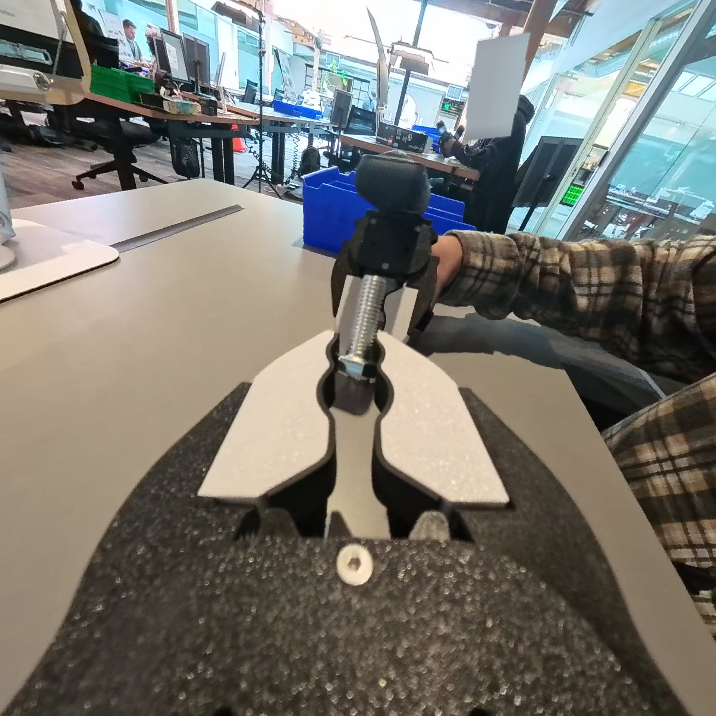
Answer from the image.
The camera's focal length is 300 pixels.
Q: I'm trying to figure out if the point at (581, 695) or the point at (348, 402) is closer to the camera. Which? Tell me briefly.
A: The point at (581, 695) is closest.
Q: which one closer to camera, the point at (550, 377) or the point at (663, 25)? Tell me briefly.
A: I'd say the point at (550, 377).
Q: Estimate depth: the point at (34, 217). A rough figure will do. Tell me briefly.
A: Roughly 16 inches from the viewpoint.
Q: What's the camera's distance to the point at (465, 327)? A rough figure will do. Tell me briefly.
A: 16 inches or so.
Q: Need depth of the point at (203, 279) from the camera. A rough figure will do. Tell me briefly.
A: Roughly 14 inches from the viewpoint.
